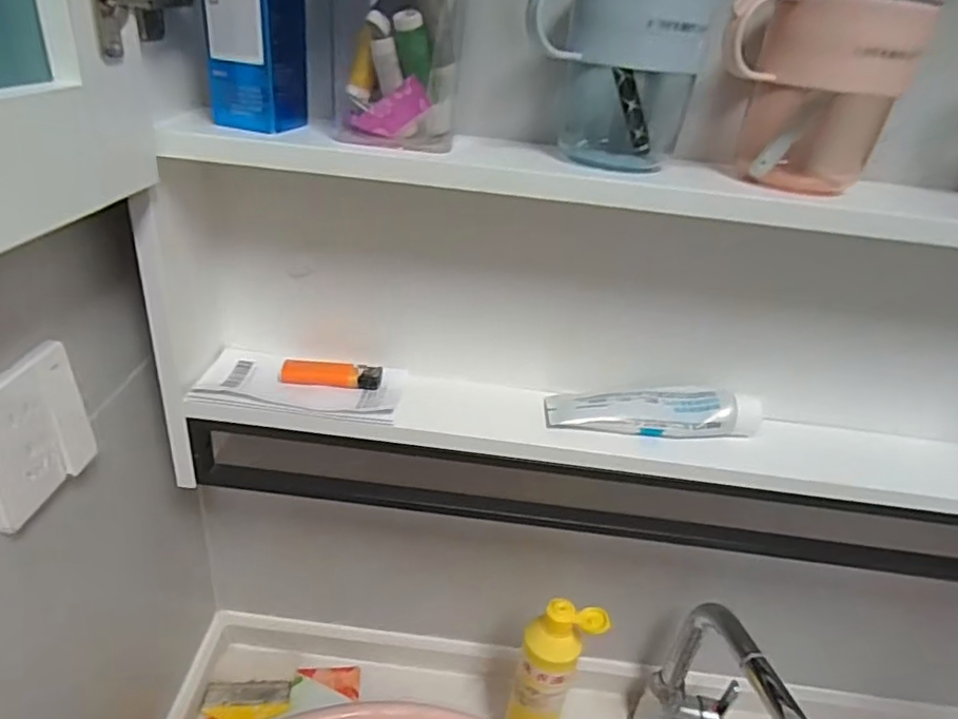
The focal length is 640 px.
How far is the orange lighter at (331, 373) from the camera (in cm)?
52.4
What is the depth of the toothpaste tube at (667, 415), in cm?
50.9
